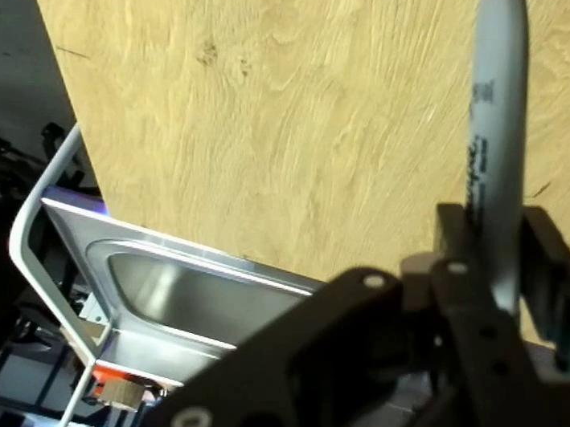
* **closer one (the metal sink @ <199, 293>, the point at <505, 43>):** the point at <505, 43>
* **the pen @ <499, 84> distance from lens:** 14.0 cm
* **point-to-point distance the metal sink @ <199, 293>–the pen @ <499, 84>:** 81.1 cm
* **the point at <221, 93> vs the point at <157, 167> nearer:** the point at <221, 93>
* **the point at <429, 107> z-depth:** 39.6 cm
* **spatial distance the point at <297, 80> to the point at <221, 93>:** 6.9 cm
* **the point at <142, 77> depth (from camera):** 47.0 cm
